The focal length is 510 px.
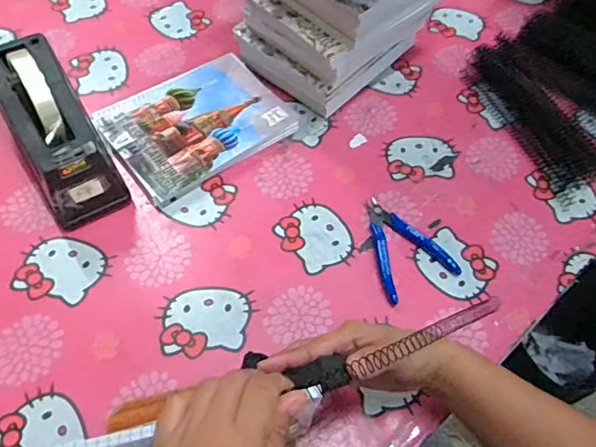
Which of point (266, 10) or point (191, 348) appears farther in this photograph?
point (266, 10)

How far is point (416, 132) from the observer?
653 mm

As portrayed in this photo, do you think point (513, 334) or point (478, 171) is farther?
point (478, 171)

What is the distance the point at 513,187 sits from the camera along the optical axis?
1.993 feet

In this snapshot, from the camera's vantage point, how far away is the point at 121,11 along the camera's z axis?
0.74m

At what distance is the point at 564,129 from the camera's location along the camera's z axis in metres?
0.64

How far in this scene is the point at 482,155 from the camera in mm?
629

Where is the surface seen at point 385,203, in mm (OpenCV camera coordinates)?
(100, -22, 583)

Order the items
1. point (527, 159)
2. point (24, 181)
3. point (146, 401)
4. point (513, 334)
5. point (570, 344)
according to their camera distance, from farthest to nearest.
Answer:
point (570, 344), point (527, 159), point (24, 181), point (513, 334), point (146, 401)

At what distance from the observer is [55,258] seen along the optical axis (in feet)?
1.72

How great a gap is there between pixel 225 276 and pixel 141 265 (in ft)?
0.29

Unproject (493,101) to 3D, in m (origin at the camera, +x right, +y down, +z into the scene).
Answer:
(0.259, -0.162, 0.674)

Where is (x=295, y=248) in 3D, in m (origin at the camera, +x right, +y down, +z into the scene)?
(-0.003, 0.026, 0.546)

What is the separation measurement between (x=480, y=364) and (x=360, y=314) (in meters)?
0.14

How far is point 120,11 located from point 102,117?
23.4 cm

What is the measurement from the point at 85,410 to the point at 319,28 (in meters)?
0.45

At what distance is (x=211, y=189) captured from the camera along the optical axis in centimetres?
57.8

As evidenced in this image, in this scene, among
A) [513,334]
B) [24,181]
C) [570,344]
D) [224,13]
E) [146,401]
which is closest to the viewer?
[146,401]

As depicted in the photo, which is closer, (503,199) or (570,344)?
(503,199)

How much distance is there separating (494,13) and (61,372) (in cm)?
77.4

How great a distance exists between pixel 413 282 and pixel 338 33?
0.28 meters

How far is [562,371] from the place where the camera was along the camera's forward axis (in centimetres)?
127.3

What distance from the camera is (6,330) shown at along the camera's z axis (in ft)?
1.58
